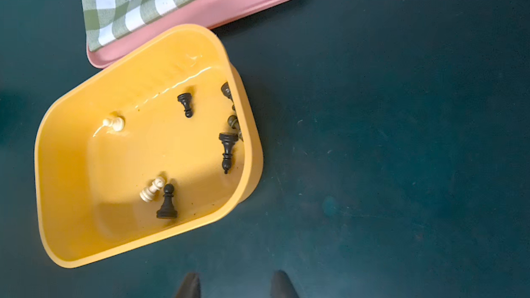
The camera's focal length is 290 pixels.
> In which horizontal direction must the black pawn @ [168, 211] be translated to be centred in the frame? Answer in JSON.
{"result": "right"}
> Is the dark pawn @ [227, 139] within the 12 centimetres mark from the gripper's fingertips when measured in a straight line? Answer in JSON.
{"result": false}
> If the robot picked up the black pawn @ [168, 211] and carried it over to the dark pawn @ [227, 139], would it move up or down in the image? Answer in JSON.
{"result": "up"}
